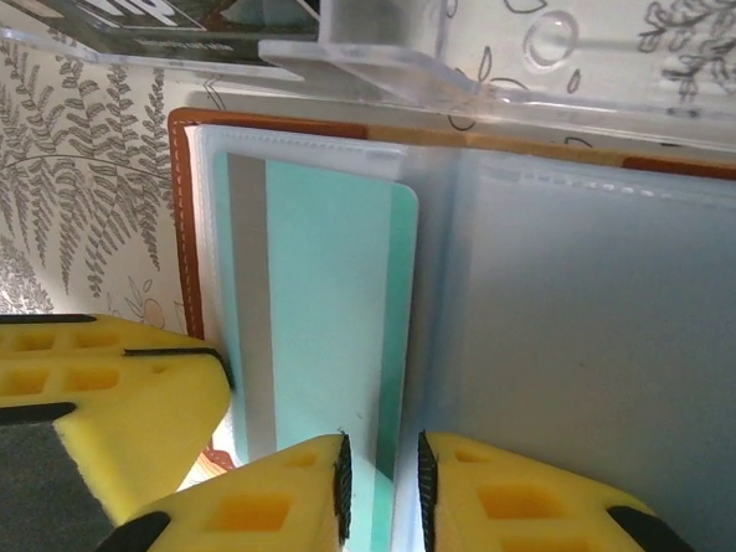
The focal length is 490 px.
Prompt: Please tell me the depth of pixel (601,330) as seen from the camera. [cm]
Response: 6.7 centimetres

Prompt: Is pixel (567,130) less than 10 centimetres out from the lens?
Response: yes

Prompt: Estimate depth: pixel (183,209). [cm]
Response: 12.6 centimetres

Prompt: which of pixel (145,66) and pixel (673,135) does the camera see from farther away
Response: pixel (145,66)

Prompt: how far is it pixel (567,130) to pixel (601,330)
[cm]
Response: 3.0 centimetres

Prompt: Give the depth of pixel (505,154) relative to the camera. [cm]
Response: 7.3 centimetres

